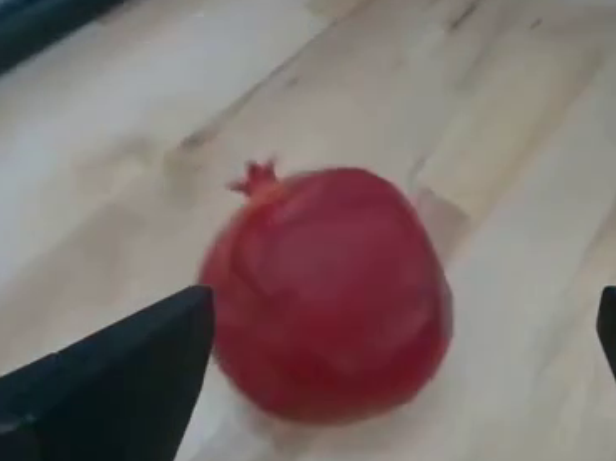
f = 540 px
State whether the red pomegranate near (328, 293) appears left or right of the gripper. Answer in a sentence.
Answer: Horizontally, the red pomegranate near (328, 293) is offset from the gripper to the left.
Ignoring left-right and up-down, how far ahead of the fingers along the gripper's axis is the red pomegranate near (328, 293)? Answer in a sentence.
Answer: Along where the gripper points, the separation between its tips and the red pomegranate near (328, 293) is 53 mm.
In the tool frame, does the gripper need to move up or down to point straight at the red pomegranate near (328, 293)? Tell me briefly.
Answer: Go down.
